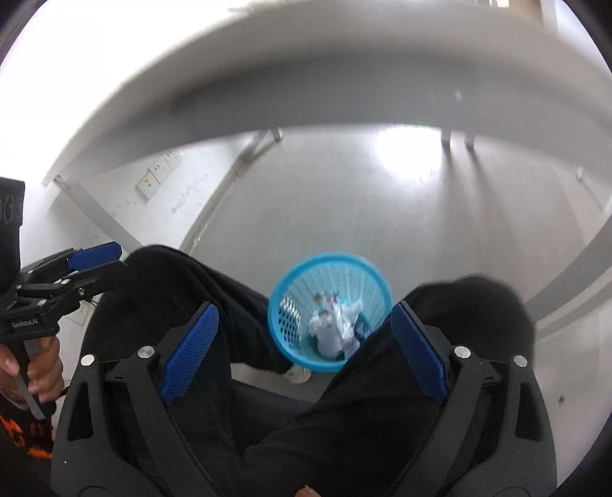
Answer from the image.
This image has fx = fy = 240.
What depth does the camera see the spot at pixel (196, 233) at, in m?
1.035 m
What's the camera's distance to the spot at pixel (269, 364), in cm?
49.4 cm
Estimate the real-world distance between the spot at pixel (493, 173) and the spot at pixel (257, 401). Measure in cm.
130.2 cm
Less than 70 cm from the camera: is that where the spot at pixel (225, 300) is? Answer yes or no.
yes
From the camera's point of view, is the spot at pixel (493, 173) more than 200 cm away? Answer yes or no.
no
